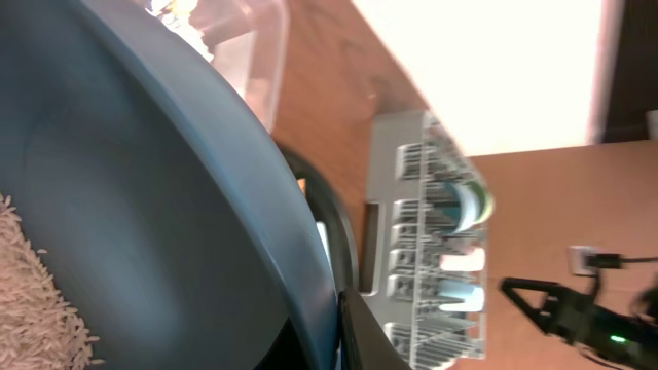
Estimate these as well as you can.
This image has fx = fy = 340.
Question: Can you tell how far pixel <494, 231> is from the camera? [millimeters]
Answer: Around 1062 mm

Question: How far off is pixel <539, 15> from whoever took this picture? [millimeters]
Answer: Around 560 mm

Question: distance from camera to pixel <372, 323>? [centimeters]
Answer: Around 7.0 cm

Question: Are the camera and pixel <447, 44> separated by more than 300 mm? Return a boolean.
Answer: True

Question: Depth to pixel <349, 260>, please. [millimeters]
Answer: Around 509 mm

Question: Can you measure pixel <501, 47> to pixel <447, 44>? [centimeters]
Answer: Around 10.2 cm

